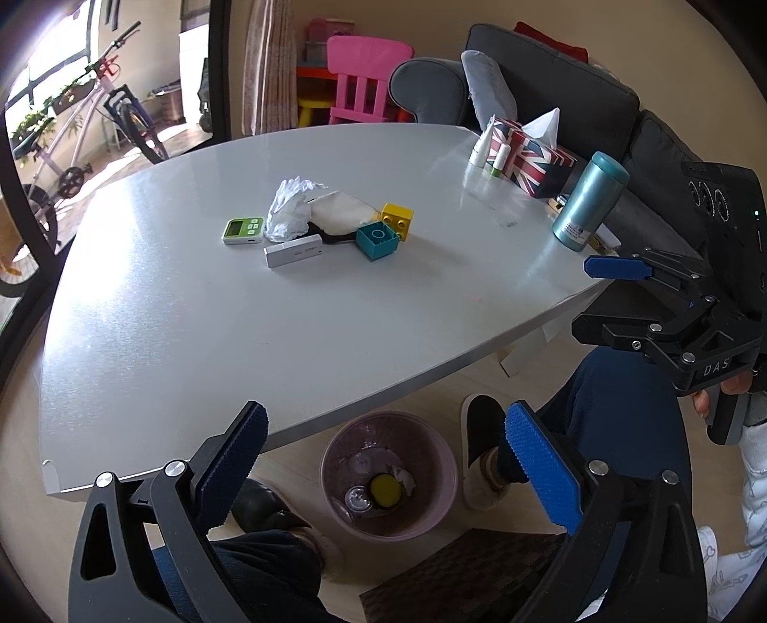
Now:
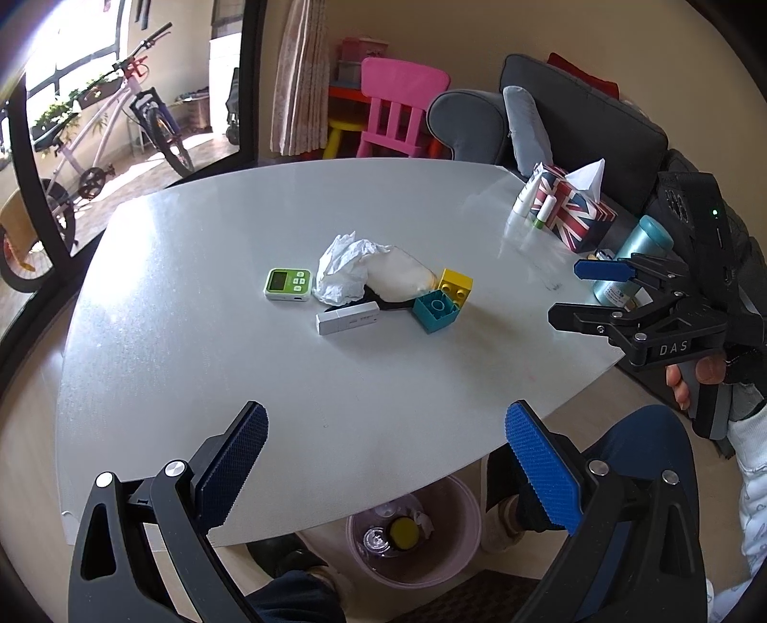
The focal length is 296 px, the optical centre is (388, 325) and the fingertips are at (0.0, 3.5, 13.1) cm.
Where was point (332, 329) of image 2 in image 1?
[279, 261]
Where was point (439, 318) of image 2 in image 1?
[378, 244]
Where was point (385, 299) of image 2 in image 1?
[329, 233]
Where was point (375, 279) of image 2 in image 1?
[319, 217]
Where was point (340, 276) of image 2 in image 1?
[285, 214]
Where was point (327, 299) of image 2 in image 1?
[275, 236]
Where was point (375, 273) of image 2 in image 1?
[320, 212]
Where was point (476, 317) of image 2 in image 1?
[420, 247]
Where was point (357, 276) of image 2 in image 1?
[301, 213]
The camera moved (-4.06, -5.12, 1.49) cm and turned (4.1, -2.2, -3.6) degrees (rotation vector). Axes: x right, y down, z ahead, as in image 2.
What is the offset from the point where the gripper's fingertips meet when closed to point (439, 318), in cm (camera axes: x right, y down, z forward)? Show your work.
Same point in image 1: (378, 244)
Lens distortion: small
With the camera's turn undone = (378, 244) rotated by (-4.1, 2.2, 3.6) degrees = (394, 266)
Shift in y = 266 − 318 = -52 px
Pixels from centre = 266 − 325 = -59 px
Depth = (focal length × move down − pixels from centre × move ahead) / shift = (296 × (-5.12) − (-59) × 1.49) / (-52) = (-1515.52 − (-87.91)) / (-52) = -1427.61 / (-52) = 27.5 cm
Right of the camera = (x − centre x) × depth / focal length = (439 − 388) × 27.5 / 296 = 4.7 cm
Down from the camera = (y − centre y) × depth / focal length = (318 − 325) × 27.5 / 296 = -0.7 cm
From the fingertips = (right, down, depth) − fingertips = (4.7, -0.7, 27.5) − (0.0, 3.5, 13.1) = (4.7, -4.2, 14.4) cm
Between the fingers? no
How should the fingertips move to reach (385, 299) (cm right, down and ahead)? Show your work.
Same point in image 1: (329, 233)
Lens distortion: too large to triangulate
Estimated depth ≈ 28.0 cm
Right of the camera = (x − centre x) × depth / focal length = (385 − 388) × 28.0 / 296 = -0.3 cm
Down from the camera = (y − centre y) × depth / focal length = (299 − 325) × 28.0 / 296 = -2.5 cm
From the fingertips = (right, down, depth) − fingertips = (-0.3, -2.5, 28.0) − (0.0, 3.5, 13.1) = (-0.3, -6.0, 14.9) cm
Between the fingers? no
